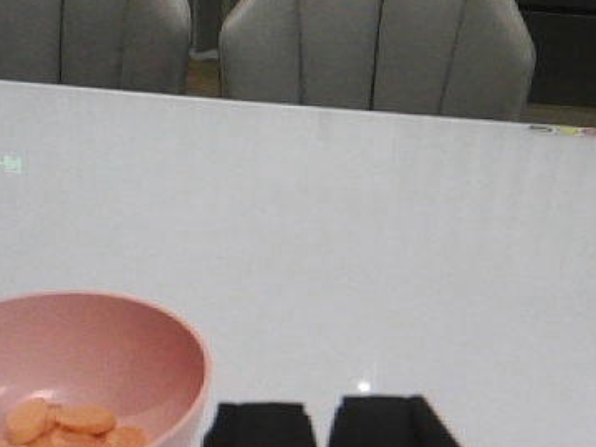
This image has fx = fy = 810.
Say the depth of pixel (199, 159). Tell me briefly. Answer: From where the picture was taken, pixel (199, 159) is about 75.5 cm away.
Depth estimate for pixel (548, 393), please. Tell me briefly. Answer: Relative to the camera, pixel (548, 393) sits at a depth of 45.6 cm.
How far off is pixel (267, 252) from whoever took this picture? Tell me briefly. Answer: The depth of pixel (267, 252) is 59.0 cm.
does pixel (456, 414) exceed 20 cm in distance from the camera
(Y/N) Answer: Y.
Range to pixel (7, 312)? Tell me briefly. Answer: Seen from the camera, pixel (7, 312) lies at a depth of 39.4 cm.
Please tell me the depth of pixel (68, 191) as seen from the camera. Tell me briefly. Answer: Relative to the camera, pixel (68, 191) sits at a depth of 66.4 cm.
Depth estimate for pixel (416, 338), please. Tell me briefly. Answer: The camera sees pixel (416, 338) at a depth of 49.7 cm.
